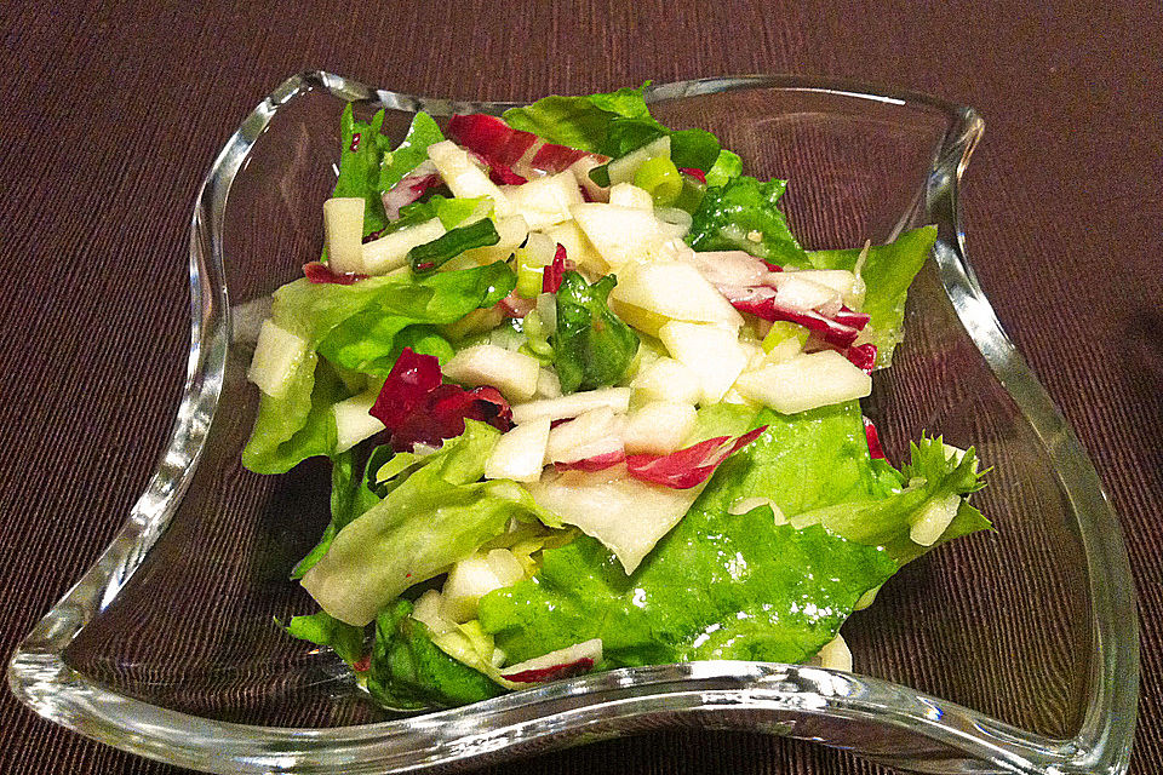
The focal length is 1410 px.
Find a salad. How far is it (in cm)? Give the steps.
Pixel: (588, 408)
Edges: (261, 342), (975, 487)
Span in the image = √((975 - 261)² + (487 - 342)²) = 729 px
Actual span ≈ 16.5 cm
Distance = focal length × actual span / span in the image = 1410 × 16.5 / 729 = 31.9 cm
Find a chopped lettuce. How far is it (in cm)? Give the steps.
Pixel: (716, 562)
Edges: (509, 656), (872, 489)
Span in the image = √((872 - 509)² + (656 - 489)²) = 400 px
Actual span ≈ 8.3 cm
Distance = focal length × actual span / span in the image = 1410 × 8.3 / 400 = 29.3 cm
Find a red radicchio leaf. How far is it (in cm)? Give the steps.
Pixel: (688, 461)
Edges: (634, 477), (766, 429)
Span in the image = √((766 - 634)² + (477 - 429)²) = 140 px
Actual span ≈ 3.0 cm
Distance = focal length × actual span / span in the image = 1410 × 3.0 / 140 = 30.2 cm
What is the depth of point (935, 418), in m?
0.348
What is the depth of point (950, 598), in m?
0.317
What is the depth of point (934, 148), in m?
0.388
